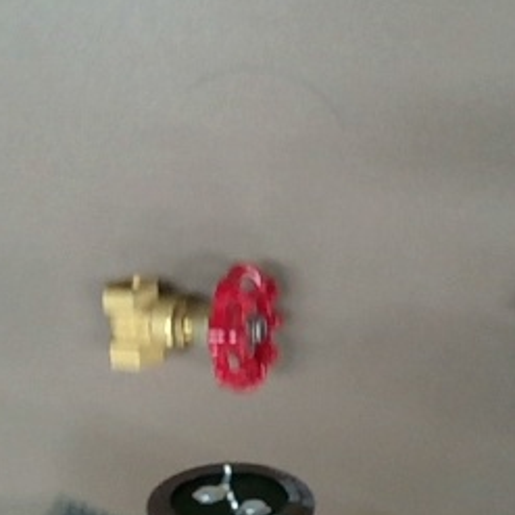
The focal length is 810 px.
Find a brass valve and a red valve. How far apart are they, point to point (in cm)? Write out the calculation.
Brass valve: pixel (157, 322), depth ≈ 33.3 cm
Red valve: pixel (244, 322), depth ≈ 31.4 cm
Offset in the image plane ≈ 3.7 cm
Depth offset = 33.3 - 31.4 = 1.9 cm
Distance = √(offset in the image plane² + depth offset²) = √(3.7² + 1.9²) = 4.2 cm
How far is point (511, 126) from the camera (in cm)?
32.2
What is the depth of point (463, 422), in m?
0.362
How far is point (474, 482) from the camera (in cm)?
37.0
